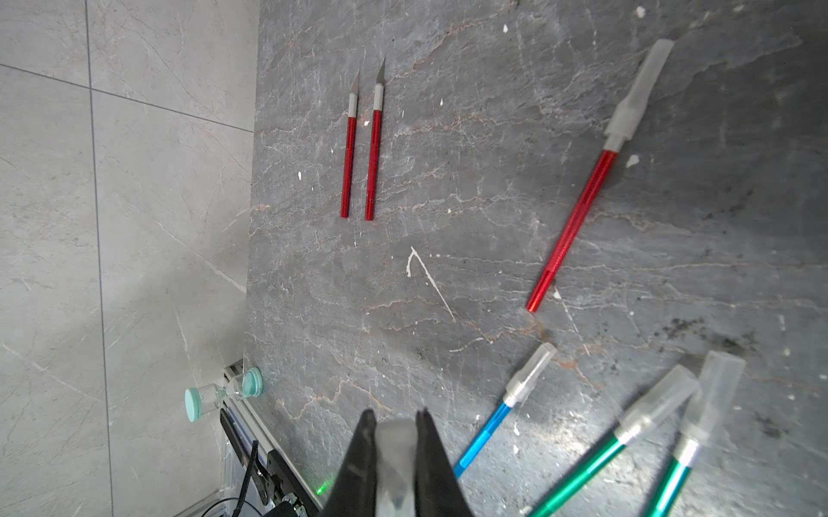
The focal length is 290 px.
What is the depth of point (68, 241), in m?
0.392
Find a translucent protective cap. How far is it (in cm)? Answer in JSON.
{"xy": [722, 369], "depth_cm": 12.8}
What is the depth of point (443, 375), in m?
0.237
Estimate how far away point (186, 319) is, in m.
0.518
